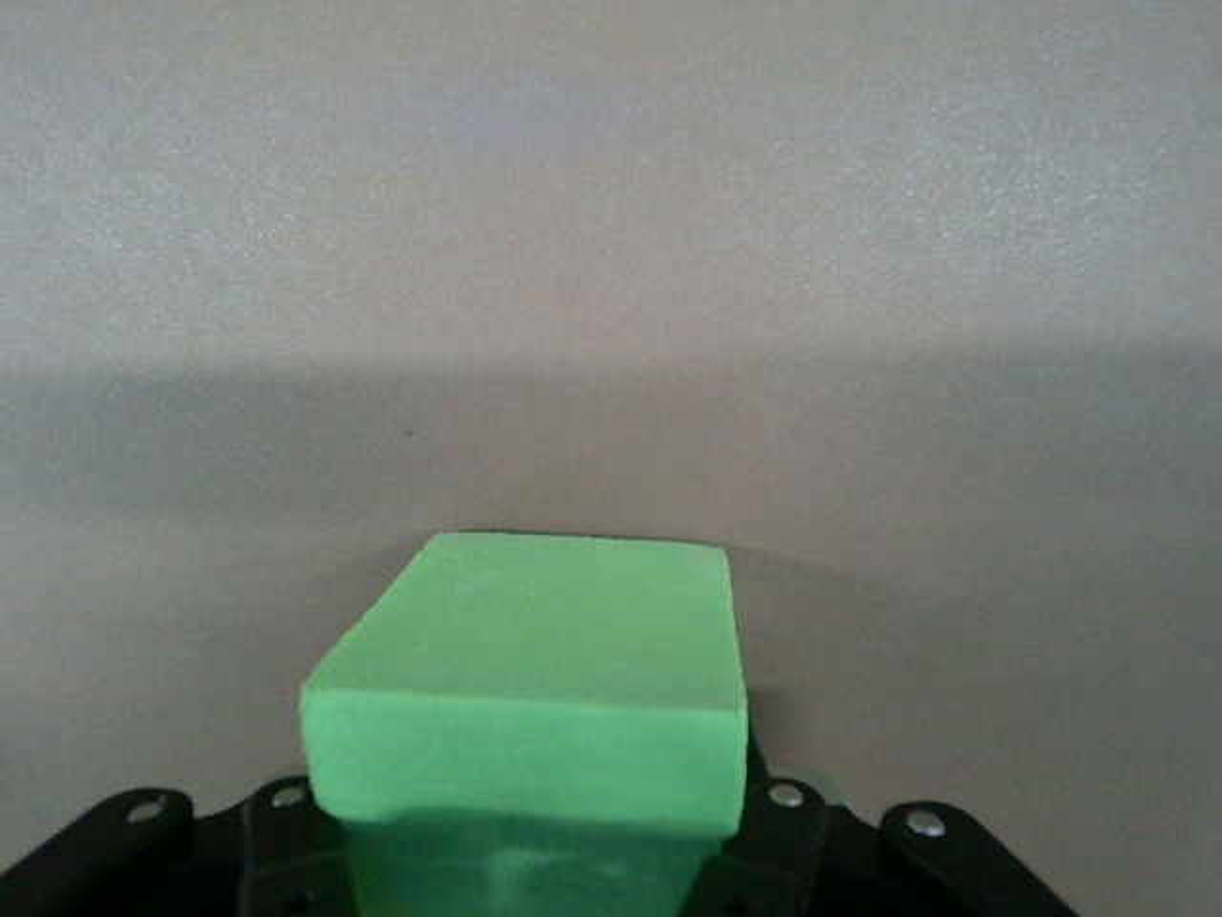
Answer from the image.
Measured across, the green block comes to 2.3 inches.
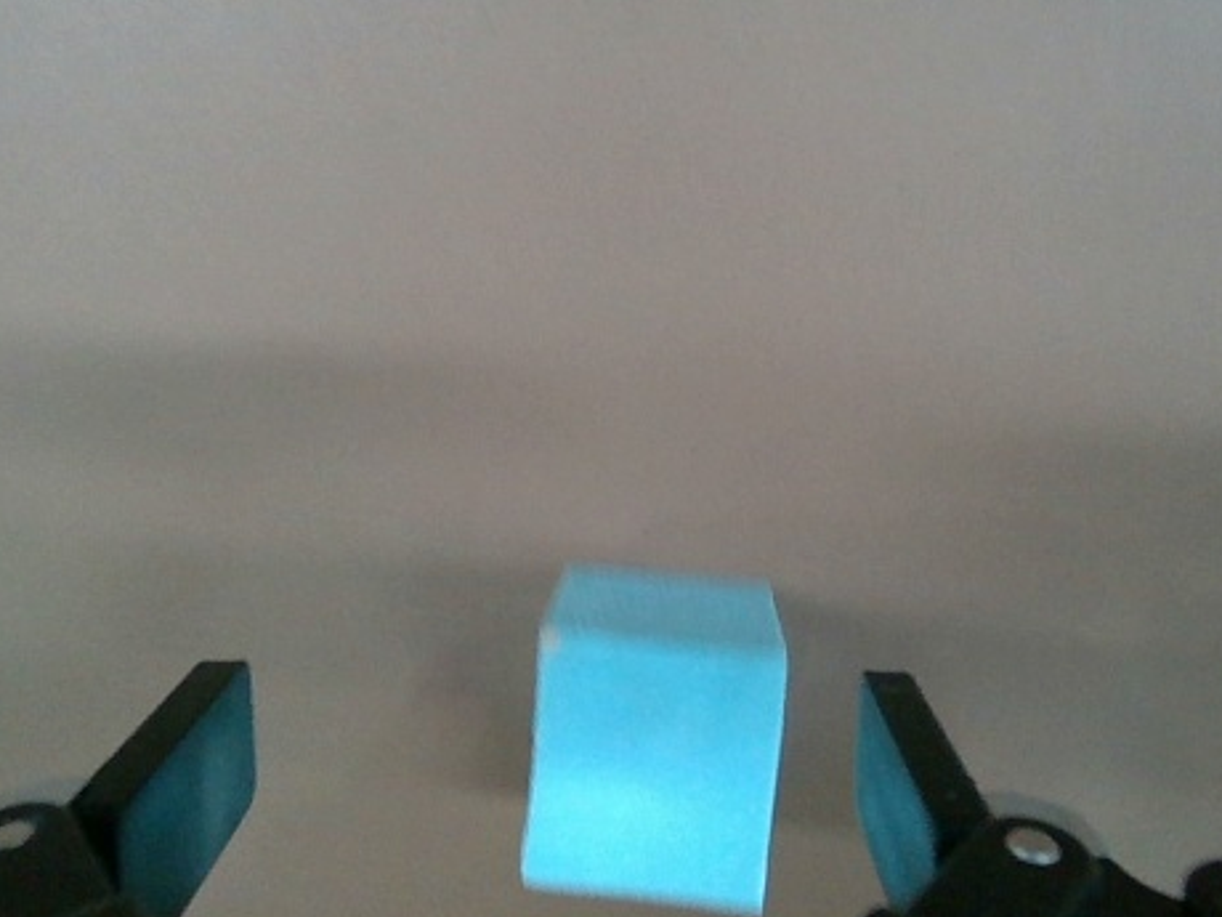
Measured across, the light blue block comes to 2.2 inches.
